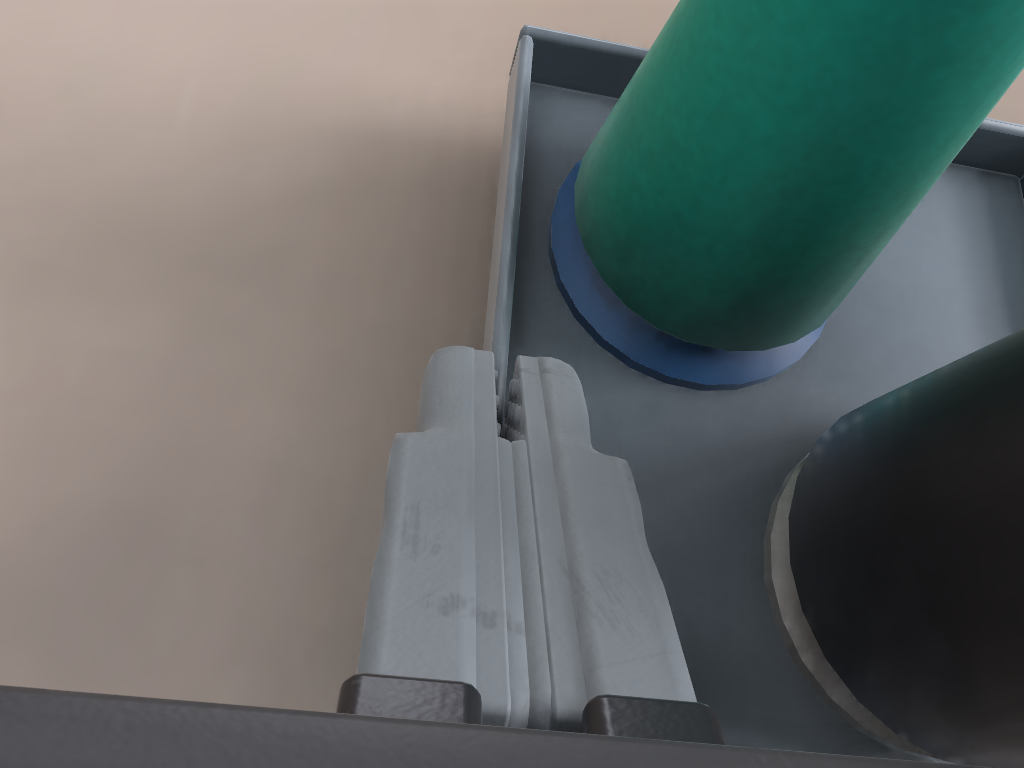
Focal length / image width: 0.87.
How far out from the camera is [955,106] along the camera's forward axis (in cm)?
11.6

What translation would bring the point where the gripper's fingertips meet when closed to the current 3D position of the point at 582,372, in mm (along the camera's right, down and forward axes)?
(17, -9, 20)

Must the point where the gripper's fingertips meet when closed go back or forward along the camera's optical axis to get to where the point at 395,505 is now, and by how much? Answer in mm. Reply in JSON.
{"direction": "back", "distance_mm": 49}

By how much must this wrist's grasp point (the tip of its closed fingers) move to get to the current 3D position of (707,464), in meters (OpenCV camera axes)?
(0.040, 0.008, 0.017)

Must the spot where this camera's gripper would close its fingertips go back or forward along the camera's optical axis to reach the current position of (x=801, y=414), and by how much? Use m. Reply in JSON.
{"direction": "forward", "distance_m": 0.026}

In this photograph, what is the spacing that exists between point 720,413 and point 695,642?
0.04 m

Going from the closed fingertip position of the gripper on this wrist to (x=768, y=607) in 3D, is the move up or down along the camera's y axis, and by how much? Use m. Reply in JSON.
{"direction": "down", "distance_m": 0.033}

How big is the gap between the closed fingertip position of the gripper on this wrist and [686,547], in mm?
43

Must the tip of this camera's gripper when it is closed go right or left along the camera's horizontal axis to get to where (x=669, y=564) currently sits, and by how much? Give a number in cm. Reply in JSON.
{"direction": "right", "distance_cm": 3.2}

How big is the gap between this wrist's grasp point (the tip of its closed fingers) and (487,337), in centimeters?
2.2

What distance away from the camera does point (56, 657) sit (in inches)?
6.27

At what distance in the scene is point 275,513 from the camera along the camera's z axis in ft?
0.57

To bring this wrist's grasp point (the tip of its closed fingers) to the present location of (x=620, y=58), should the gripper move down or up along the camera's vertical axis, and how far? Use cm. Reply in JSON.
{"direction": "up", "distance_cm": 7.7}

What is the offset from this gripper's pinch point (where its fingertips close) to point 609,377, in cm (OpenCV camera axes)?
(2.2, -0.8, 2.1)

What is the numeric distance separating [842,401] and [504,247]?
7.6 centimetres

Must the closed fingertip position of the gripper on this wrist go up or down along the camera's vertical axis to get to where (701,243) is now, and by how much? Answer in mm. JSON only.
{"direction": "up", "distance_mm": 30}

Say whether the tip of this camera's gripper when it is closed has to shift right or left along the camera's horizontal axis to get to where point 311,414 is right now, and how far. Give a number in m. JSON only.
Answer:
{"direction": "left", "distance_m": 0.038}

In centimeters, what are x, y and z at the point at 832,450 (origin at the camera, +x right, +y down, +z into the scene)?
(5.4, 1.1, 15.1)

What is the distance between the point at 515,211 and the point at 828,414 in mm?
75

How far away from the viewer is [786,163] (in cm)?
12.6
